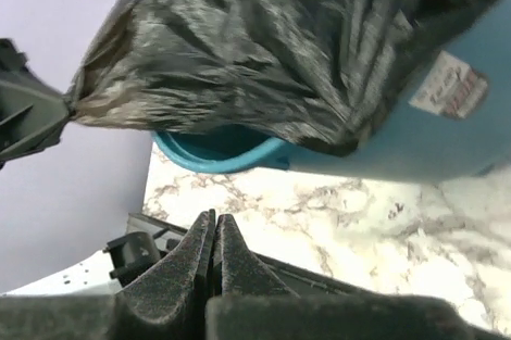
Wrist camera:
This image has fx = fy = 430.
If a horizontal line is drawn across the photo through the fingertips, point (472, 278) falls below it.
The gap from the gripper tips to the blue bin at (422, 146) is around 6.7 inches.
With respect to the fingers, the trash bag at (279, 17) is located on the right.
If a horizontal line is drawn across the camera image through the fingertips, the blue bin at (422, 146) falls above it.
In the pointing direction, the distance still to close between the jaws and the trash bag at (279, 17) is 3.5 inches.
